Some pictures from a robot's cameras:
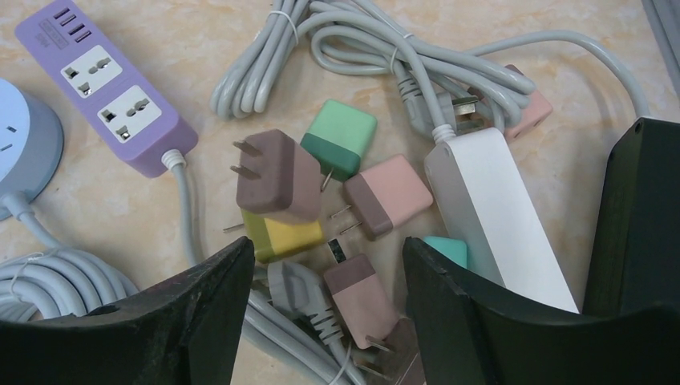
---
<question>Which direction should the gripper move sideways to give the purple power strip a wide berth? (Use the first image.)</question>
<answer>right</answer>
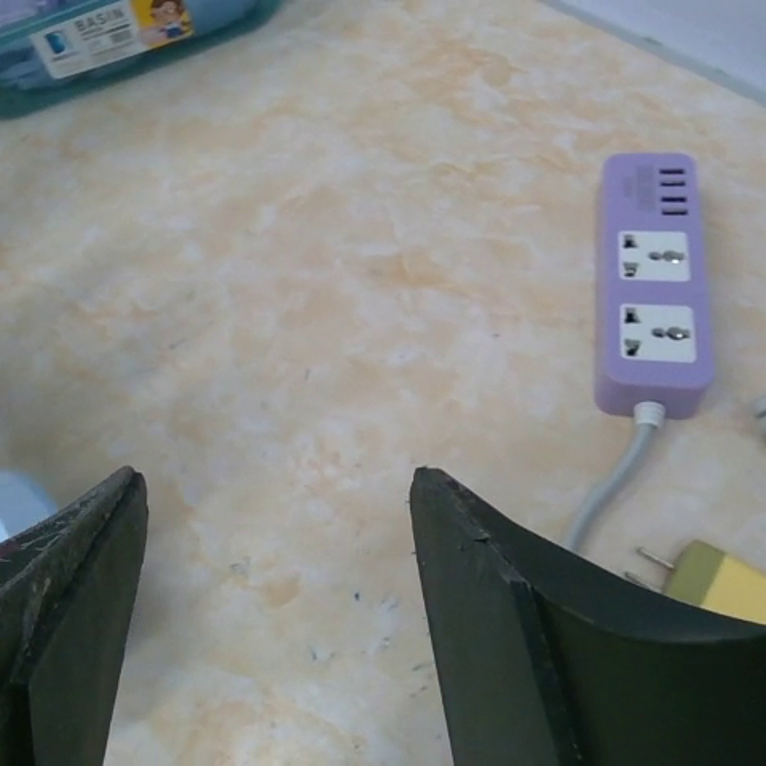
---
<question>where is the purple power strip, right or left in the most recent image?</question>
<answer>right</answer>
